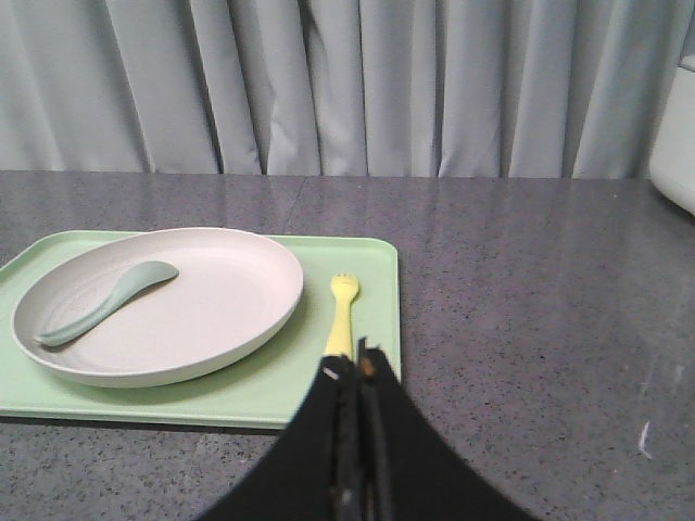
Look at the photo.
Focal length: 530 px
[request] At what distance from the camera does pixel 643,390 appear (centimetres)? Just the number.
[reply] 37.1
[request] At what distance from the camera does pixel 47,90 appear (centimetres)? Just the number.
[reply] 76.1
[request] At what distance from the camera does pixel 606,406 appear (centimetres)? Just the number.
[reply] 35.7
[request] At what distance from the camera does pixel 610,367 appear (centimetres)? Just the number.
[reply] 39.2
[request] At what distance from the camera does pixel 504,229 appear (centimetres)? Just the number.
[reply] 60.9
